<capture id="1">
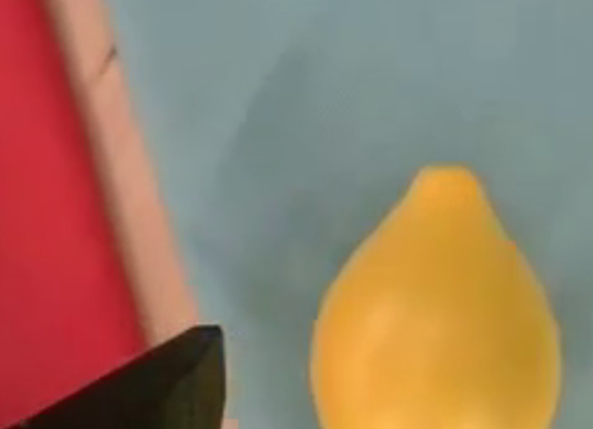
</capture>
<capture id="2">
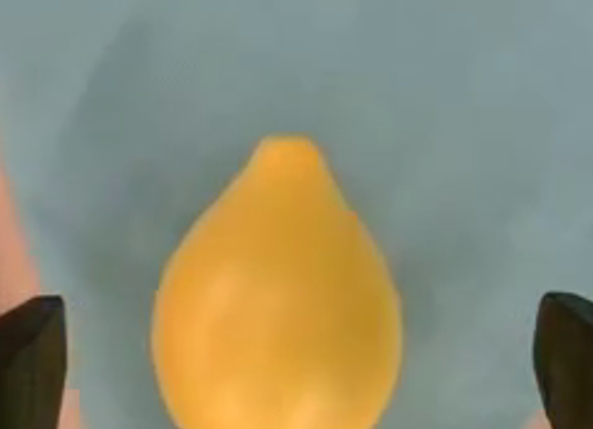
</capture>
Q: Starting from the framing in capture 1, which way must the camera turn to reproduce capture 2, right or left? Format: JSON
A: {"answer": "right"}
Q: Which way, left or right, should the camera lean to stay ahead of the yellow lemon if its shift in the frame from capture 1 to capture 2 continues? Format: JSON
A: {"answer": "left"}
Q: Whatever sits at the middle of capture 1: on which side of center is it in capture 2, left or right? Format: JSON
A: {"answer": "left"}
